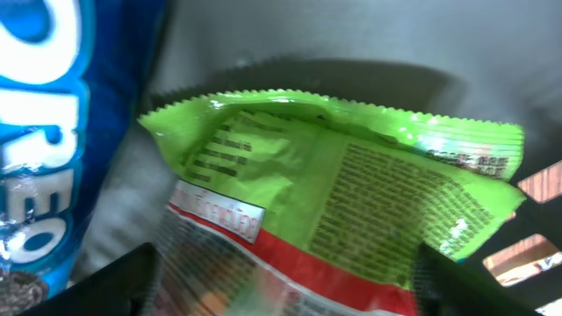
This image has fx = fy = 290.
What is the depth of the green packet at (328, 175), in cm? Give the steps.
Physical span ≈ 5.0 cm
Endpoints: (316, 256), (341, 101)
Span in the image = √((341 - 316)² + (256 - 101)²) = 157 px
Distance from the camera = focal length · physical span / span in the image = 290 · 5.0 / 157 = 9.2 cm
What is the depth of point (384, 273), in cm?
8.0
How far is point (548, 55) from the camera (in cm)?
11.8
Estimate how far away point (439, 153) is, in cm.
9.5
